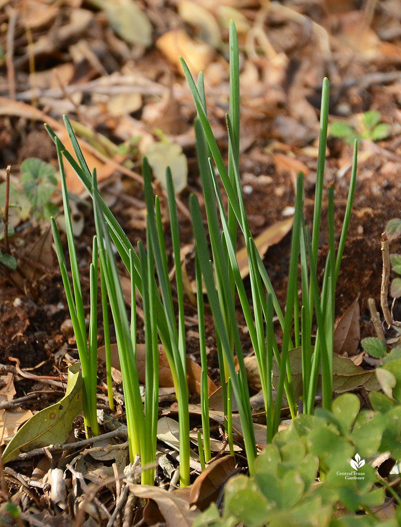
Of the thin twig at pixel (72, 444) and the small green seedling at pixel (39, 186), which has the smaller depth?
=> thin twig
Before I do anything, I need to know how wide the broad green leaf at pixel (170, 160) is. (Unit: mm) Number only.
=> 24
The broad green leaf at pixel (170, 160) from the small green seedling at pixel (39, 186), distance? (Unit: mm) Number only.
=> 110
